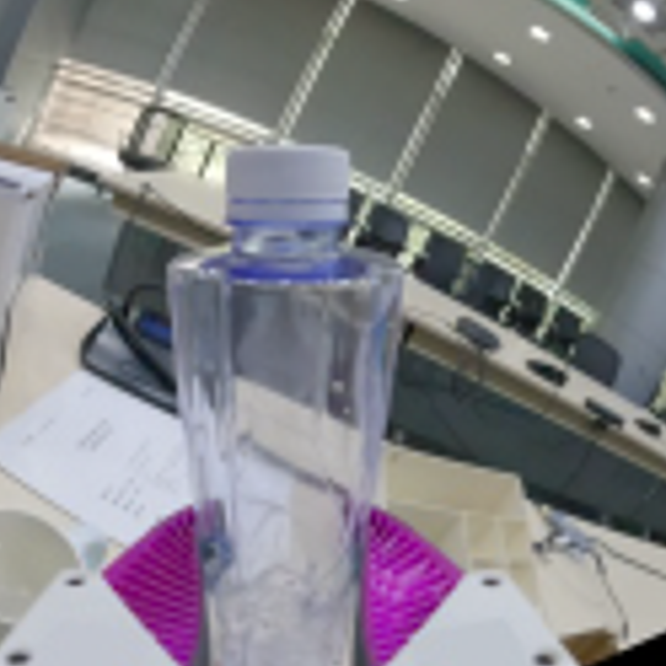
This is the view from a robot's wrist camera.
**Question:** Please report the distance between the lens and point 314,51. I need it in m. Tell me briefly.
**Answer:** Roughly 4.34 meters.

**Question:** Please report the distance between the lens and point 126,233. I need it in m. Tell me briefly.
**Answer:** Roughly 1.67 meters.

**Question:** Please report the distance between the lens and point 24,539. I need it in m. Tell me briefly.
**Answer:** Roughly 0.22 meters.

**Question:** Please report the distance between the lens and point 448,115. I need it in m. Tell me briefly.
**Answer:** Roughly 4.80 meters.

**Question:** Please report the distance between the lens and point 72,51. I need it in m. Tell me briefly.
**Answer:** Roughly 3.88 meters.

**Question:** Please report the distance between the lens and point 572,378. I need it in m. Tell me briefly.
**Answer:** Roughly 2.26 meters.

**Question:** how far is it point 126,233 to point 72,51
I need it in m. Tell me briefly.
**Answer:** Somewhere around 4.05 meters.

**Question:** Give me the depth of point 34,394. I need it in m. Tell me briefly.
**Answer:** Maybe 0.43 meters.

